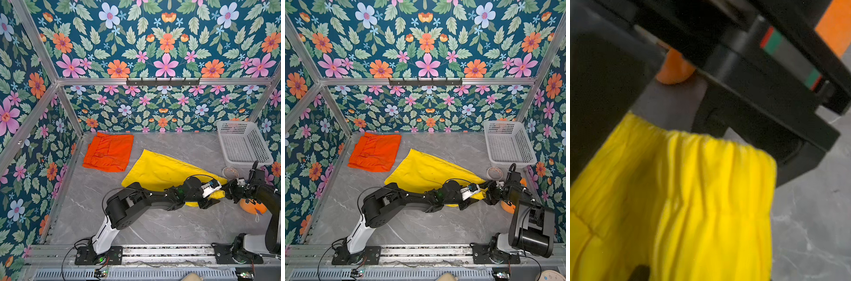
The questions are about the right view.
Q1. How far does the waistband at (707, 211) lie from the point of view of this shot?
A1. I'd say 7.2 cm.

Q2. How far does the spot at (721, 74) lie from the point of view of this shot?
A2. I'd say 7.5 cm.

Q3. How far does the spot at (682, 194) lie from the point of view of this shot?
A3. I'd say 7.3 cm.

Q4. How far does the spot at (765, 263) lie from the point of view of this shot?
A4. I'd say 7.5 cm.

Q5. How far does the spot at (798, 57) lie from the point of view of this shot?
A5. I'd say 8.6 cm.

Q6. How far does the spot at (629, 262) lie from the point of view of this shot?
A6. I'd say 12.1 cm.

